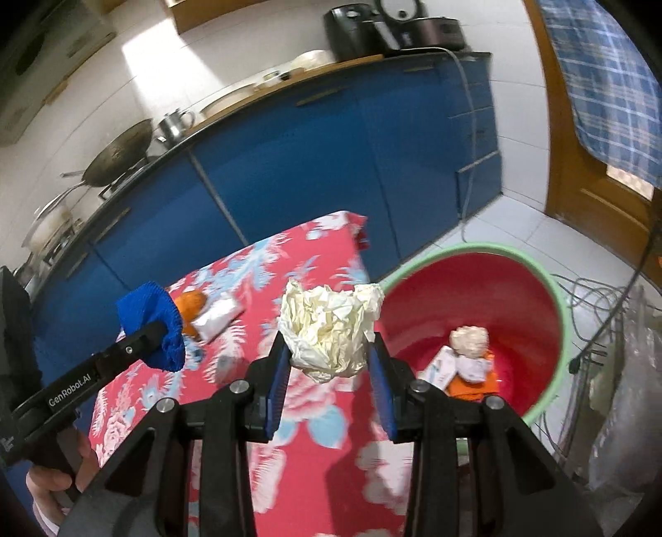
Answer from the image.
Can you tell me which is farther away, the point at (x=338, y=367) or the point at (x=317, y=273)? The point at (x=317, y=273), I'd say.
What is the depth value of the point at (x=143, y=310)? Its depth is about 157 millimeters.
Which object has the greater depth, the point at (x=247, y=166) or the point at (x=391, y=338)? I'd go with the point at (x=247, y=166).
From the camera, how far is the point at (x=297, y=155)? The point at (x=297, y=155) sits about 628 millimeters away.
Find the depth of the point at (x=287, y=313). About 124 millimeters from the camera.
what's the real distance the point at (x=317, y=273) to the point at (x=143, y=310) approx 214 millimeters
